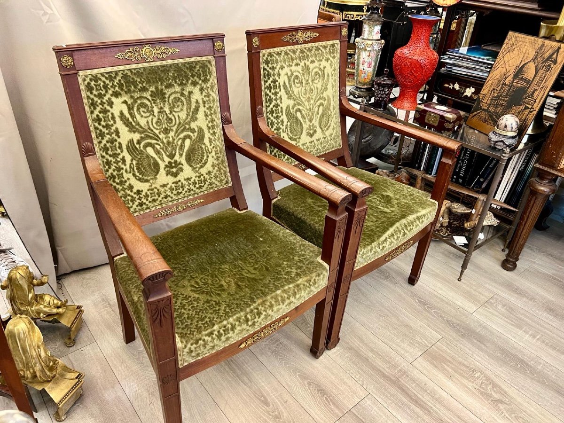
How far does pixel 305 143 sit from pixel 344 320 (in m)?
0.73

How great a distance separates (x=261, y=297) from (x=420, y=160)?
1.65m

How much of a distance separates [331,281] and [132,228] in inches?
24.4

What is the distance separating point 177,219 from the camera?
188 centimetres

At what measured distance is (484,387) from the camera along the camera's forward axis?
54.2 inches

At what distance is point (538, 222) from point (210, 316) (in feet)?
6.67

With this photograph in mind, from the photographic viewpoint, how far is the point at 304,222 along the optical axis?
138cm

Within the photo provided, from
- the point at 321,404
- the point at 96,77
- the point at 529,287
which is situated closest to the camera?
the point at 96,77

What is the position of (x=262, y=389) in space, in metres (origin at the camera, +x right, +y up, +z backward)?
(-0.07, -0.59, -1.33)

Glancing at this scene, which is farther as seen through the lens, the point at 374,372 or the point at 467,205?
the point at 467,205

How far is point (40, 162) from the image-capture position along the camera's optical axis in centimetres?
150

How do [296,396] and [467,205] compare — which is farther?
[467,205]

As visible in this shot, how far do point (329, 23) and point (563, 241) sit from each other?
67.0 inches

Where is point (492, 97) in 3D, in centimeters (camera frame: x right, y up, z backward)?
(91, 49, -173)

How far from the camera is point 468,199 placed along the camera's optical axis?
6.79ft

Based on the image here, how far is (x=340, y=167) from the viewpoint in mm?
1698

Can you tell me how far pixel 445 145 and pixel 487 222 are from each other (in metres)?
0.75

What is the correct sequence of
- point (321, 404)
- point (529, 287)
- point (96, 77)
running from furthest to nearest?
1. point (529, 287)
2. point (321, 404)
3. point (96, 77)

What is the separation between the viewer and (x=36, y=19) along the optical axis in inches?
49.8

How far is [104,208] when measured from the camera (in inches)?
39.9

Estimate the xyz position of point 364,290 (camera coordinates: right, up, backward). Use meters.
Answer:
(0.36, -0.35, -1.77)

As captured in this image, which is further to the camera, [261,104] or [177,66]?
[261,104]

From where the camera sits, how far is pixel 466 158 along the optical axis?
2045 mm
